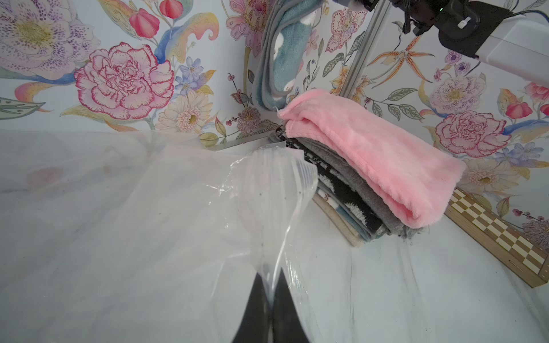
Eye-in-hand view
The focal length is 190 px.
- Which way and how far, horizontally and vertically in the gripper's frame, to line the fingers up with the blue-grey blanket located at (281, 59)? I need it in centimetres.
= 1.7 right, then 9.3 up
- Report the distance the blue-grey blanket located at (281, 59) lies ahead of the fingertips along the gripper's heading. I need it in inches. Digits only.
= 12.5
